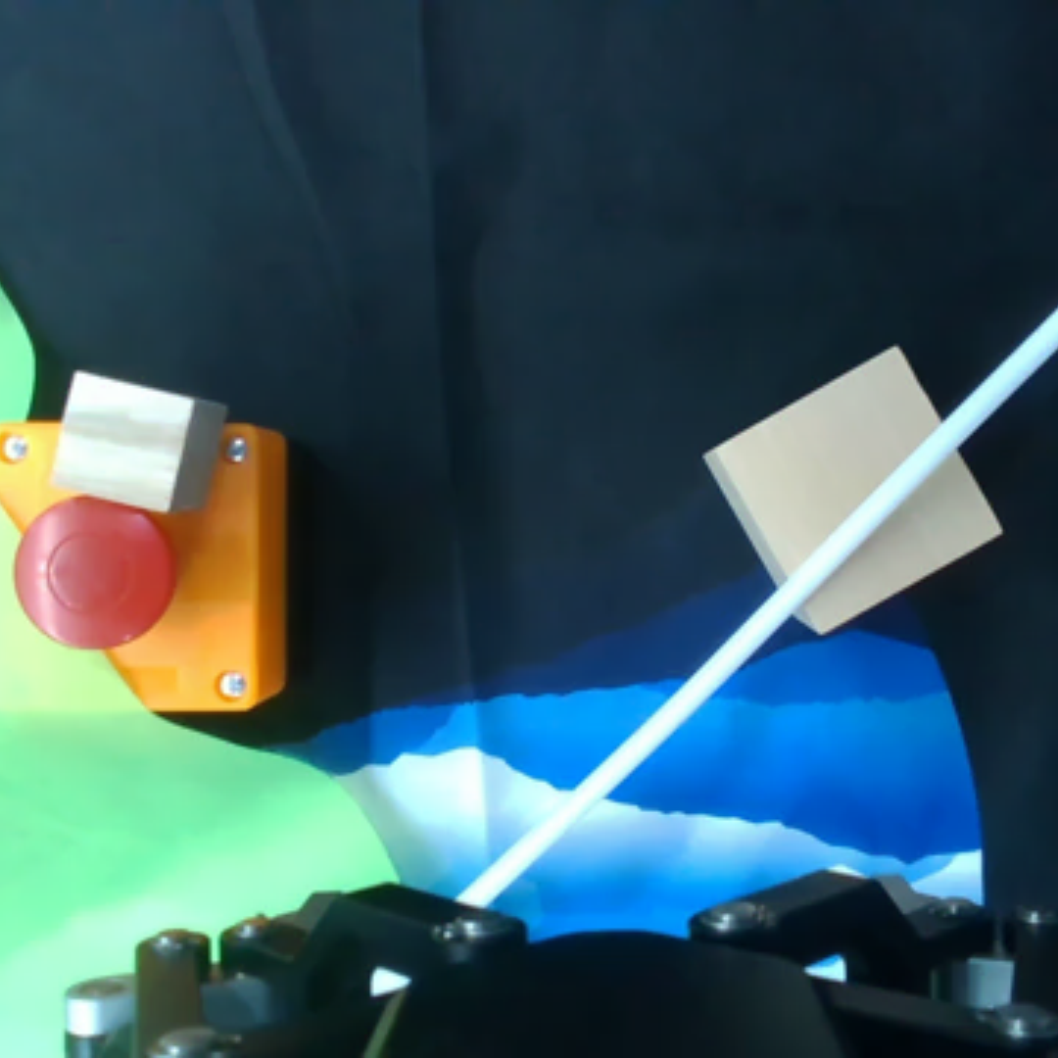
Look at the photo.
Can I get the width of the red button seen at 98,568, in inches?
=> ~1.5 inches
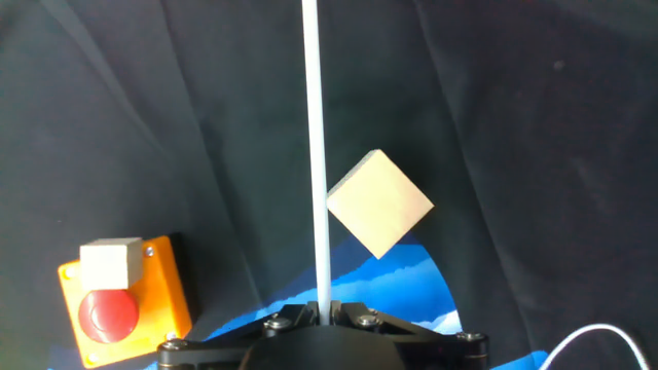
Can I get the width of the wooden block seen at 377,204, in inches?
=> ~2.5 inches
